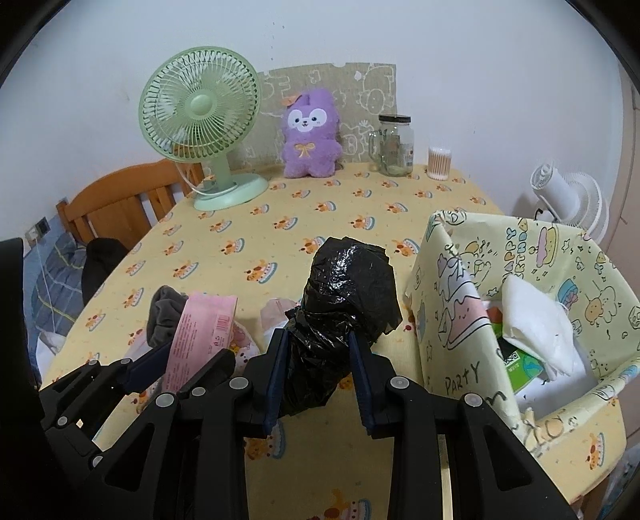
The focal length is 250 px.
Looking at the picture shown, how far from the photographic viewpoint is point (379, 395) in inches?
2.83

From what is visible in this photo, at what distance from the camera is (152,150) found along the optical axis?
1.895ft

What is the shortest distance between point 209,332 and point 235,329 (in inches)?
1.18

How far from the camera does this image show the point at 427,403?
2.55 inches

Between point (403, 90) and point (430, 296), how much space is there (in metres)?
0.581

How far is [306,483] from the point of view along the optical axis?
0.116 m

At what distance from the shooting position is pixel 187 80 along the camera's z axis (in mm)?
259

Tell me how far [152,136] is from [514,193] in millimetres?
951

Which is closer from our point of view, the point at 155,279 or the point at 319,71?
the point at 155,279

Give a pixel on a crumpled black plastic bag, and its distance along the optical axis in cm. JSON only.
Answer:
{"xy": [344, 288], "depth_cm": 11.3}

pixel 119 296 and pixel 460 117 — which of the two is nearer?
pixel 119 296

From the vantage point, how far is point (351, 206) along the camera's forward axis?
0.396 m

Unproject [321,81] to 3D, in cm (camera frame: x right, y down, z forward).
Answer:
(0.9, -47.2, 47.0)

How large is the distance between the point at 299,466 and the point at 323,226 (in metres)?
0.299

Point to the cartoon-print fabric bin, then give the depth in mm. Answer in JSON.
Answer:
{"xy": [452, 304], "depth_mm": 112}

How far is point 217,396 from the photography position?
0.225 ft

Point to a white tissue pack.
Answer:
(540, 332)

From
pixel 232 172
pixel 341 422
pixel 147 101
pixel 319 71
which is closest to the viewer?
pixel 341 422

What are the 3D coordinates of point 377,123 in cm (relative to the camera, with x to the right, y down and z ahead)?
(15.0, -38.2, 53.0)

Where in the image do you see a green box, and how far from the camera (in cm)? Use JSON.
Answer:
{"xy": [520, 364], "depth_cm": 12.4}

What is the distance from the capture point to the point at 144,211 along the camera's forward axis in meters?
0.722
